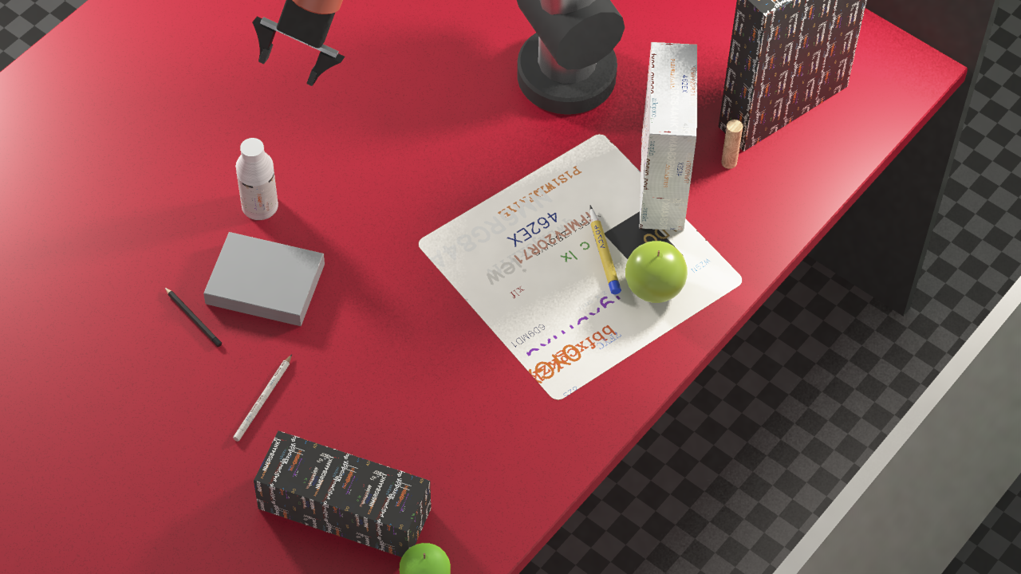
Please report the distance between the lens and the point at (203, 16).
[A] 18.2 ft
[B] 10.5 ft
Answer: [B] 10.5 ft
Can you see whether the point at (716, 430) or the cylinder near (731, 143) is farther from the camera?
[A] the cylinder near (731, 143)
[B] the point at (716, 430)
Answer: [B] the point at (716, 430)
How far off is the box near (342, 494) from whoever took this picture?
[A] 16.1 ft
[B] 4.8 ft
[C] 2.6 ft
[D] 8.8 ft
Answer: [D] 8.8 ft
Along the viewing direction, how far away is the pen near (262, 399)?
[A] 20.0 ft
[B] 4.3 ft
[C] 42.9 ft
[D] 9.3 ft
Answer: [D] 9.3 ft
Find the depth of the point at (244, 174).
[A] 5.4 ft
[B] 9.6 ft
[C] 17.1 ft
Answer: [B] 9.6 ft
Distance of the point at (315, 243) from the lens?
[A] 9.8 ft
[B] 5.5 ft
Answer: [A] 9.8 ft
